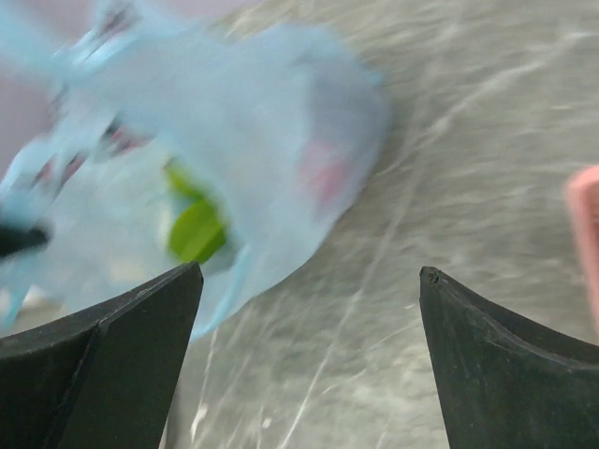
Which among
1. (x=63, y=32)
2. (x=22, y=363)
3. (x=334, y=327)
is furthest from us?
(x=63, y=32)

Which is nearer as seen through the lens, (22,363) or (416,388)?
(22,363)

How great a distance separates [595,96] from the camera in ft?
1.071

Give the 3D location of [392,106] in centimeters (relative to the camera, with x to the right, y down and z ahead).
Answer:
(10.0, -12.7, 43.1)

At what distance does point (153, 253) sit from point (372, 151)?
0.241m

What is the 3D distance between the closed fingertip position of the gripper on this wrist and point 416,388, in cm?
22.6

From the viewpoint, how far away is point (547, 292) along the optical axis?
0.297 m

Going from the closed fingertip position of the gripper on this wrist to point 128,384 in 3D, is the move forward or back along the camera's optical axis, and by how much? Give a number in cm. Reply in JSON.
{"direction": "back", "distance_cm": 5.1}

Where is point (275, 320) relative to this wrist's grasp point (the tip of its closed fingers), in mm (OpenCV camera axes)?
(-27, 79, 262)

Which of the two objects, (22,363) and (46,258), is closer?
(22,363)

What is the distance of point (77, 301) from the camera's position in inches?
13.70

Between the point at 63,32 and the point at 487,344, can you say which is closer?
the point at 487,344

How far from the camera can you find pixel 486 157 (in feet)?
1.173

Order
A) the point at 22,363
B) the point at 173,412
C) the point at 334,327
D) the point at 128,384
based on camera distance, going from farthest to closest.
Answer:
the point at 173,412
the point at 334,327
the point at 128,384
the point at 22,363

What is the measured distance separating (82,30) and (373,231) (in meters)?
0.721

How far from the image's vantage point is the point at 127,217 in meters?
0.388

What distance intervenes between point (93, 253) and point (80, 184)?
2.39 inches

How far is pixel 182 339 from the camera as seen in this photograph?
133 mm

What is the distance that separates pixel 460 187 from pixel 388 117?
0.116 metres

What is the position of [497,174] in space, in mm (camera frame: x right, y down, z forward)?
(175, -44, 347)

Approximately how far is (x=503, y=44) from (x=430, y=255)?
0.227 m

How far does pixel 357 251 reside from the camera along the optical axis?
1.285 ft

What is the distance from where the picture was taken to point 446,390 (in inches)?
4.46

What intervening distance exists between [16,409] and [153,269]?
353 mm

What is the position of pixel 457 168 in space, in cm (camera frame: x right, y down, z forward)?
(14.7, -5.2, 36.9)

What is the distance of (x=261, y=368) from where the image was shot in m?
0.402

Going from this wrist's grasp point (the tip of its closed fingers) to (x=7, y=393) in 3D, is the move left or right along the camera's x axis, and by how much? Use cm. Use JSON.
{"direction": "left", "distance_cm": 4.6}
